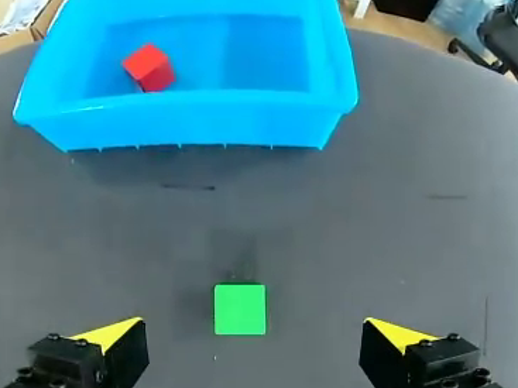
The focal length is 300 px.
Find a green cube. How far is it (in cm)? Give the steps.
Pixel: (237, 302)
Edges: (215, 309), (264, 309)
Apparent span = 264 - 215 = 49 px
Actual span: about 2.8 cm
Depth = focal length * actual span / apparent span = 300 * 2.8 / 49 = 17.1 cm
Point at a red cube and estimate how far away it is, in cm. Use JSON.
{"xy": [147, 65], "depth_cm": 19.0}
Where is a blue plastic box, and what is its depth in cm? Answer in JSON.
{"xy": [250, 31], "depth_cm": 23.6}
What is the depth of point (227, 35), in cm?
23.3
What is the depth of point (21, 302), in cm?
17.4
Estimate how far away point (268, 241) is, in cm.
20.0
